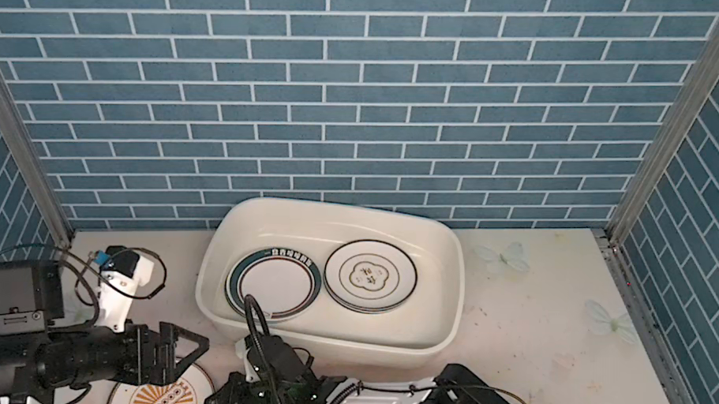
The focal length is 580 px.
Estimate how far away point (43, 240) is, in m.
1.216
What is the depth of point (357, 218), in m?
1.152
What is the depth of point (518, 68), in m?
0.987
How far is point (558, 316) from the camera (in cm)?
110.3
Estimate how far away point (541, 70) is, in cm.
98.8
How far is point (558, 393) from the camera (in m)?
1.004
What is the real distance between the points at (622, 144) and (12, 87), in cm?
112.2
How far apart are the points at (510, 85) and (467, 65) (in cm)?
9.2
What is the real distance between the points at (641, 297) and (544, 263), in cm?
20.5
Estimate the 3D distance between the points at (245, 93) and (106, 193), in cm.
38.6
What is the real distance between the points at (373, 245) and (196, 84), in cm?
45.3
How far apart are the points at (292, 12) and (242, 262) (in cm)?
46.0
